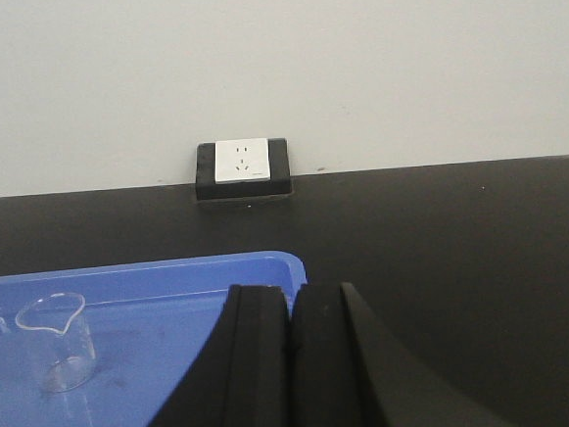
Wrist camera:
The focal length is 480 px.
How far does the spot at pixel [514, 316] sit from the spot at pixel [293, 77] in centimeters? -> 49.3
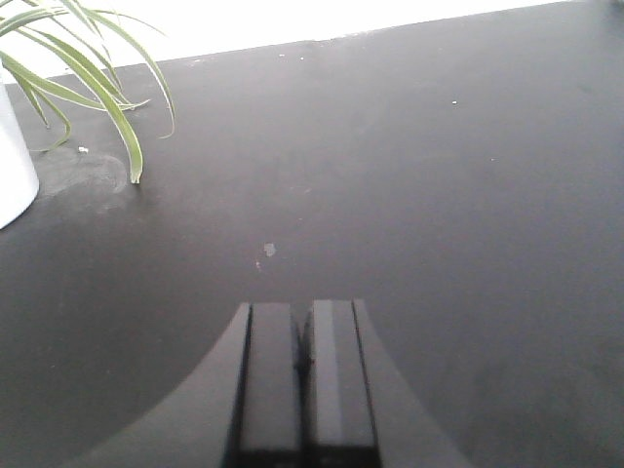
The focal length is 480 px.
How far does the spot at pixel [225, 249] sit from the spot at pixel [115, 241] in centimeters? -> 9.6
